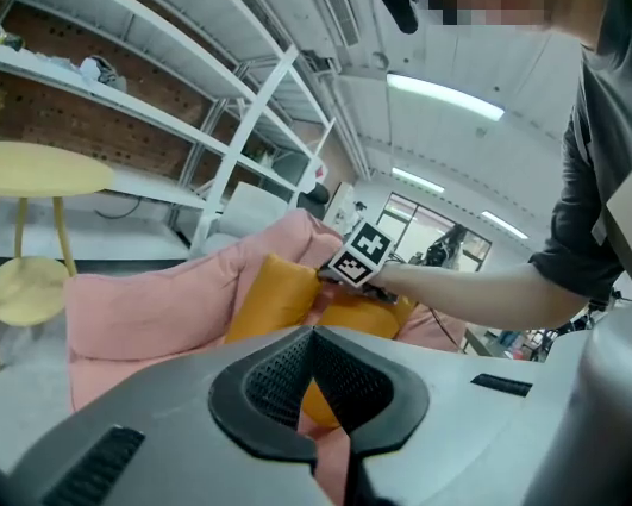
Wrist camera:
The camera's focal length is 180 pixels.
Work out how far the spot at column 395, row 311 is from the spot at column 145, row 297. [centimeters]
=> Around 51 cm.
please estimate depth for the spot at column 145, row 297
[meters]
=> Somewhere near 0.28 m.
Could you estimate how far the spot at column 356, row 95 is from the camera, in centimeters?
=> I'd say 227 cm.
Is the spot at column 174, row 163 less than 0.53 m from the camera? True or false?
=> false
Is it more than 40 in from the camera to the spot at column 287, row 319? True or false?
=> false
